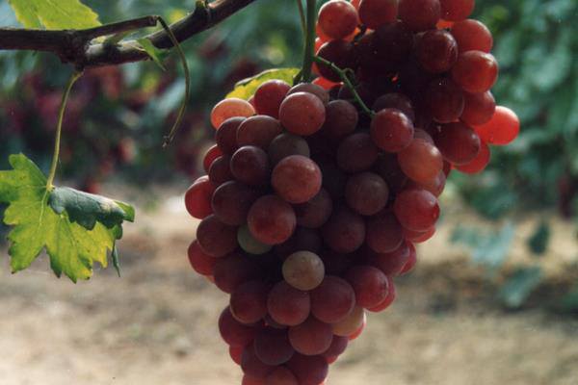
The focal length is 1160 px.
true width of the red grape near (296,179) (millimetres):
19
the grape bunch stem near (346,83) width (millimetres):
3
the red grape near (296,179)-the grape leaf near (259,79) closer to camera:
red grape
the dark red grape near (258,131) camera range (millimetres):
462
